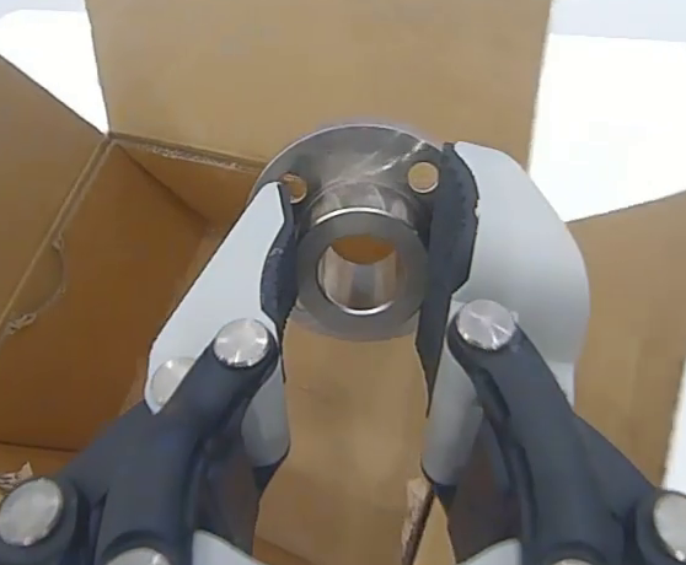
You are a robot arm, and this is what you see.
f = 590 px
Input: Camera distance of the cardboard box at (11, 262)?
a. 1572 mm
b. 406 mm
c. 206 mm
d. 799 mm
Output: b.
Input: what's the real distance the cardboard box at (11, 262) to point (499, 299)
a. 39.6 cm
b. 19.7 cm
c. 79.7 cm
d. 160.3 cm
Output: a.
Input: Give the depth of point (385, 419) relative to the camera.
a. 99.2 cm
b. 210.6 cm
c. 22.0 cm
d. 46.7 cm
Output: d.
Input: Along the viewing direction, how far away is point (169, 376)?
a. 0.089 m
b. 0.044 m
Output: a.
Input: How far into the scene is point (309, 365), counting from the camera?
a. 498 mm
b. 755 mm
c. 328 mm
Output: a.
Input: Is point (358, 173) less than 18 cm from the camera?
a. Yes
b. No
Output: a.
